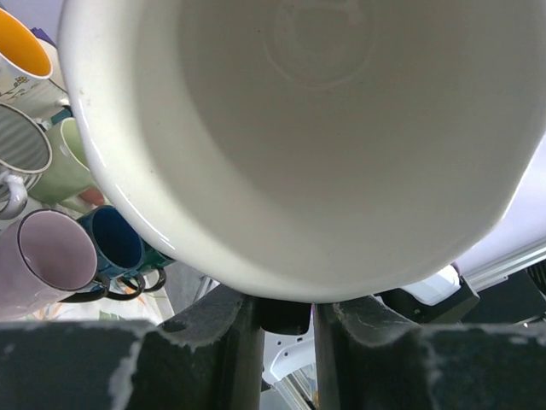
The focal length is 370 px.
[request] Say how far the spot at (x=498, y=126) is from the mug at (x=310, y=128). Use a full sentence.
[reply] The Euclidean distance from the spot at (x=498, y=126) to the mug at (x=310, y=128) measures 5.5 centimeters.
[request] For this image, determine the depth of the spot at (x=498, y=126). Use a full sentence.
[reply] The image puts the spot at (x=498, y=126) at a depth of 8.4 centimeters.
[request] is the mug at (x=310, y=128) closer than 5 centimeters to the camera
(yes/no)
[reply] no
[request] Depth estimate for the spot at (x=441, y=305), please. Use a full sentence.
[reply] The camera is separated from the spot at (x=441, y=305) by 45.3 centimeters.
